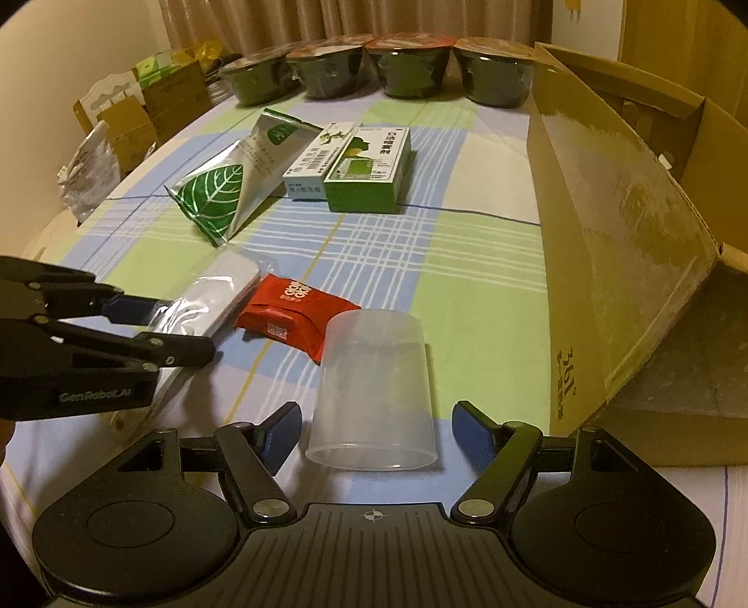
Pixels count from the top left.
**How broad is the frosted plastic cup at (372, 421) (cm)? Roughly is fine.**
4

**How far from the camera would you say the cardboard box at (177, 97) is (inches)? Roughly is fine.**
37

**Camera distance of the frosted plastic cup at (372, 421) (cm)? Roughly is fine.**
12

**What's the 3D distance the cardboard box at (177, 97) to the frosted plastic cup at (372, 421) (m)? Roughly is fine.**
1.37

